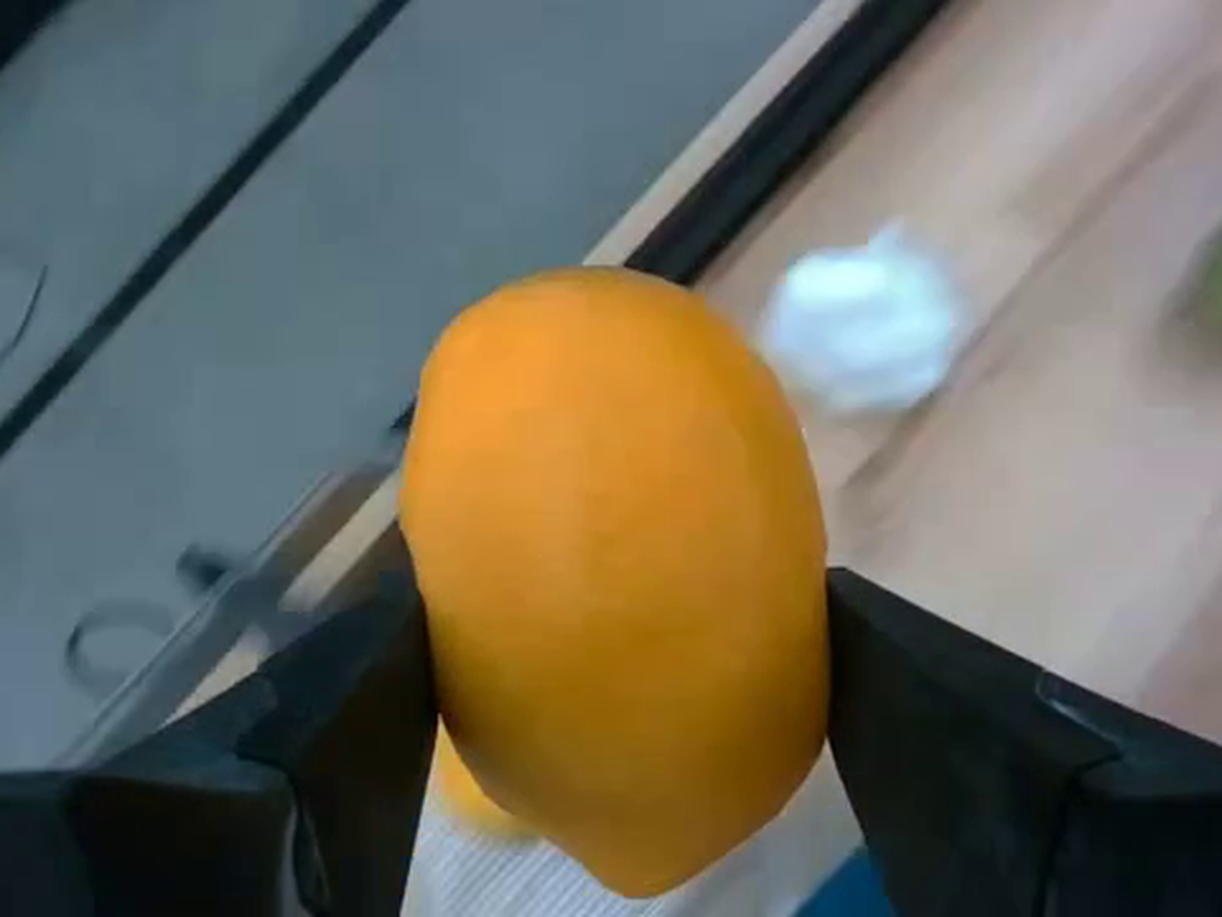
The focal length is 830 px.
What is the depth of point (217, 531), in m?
1.399
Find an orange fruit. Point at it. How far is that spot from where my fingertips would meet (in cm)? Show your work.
Where the fingertips would meet: at (627, 612), depth ≈ 11.0 cm
Orange fruit: at (617, 612), depth ≈ 8.8 cm
Ahead = object depth − fingertip depth = 8.8 − 11.0 = -2.2 cm
Right of the fingertips ≈ -0.3 cm
Down from the fingertips ≈ -0.4 cm
Distance = √(ahead² + right² + down²) = √((-2.2)² + (-0.3)² + (-0.4)²) = 2.3 cm
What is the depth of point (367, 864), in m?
0.075
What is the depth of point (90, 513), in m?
1.508
